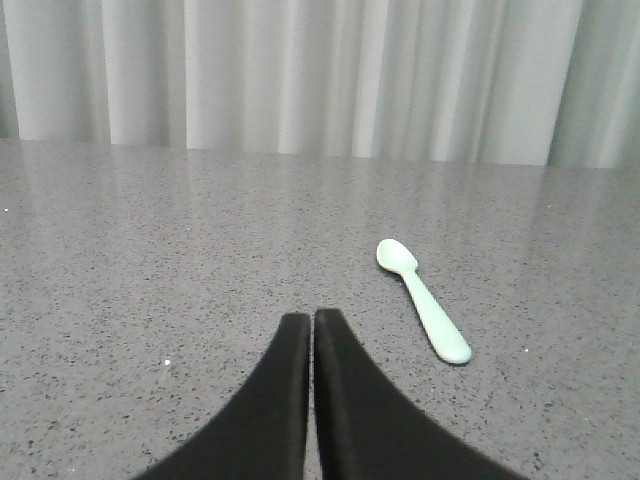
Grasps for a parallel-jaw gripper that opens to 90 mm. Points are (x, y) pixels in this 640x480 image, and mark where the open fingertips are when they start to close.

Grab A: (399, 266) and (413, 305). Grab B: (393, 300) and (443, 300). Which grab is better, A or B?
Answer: B

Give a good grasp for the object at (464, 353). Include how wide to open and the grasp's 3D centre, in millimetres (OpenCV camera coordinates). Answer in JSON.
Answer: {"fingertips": [[392, 296], [437, 296]], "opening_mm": 35, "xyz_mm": [81, 59, 375]}

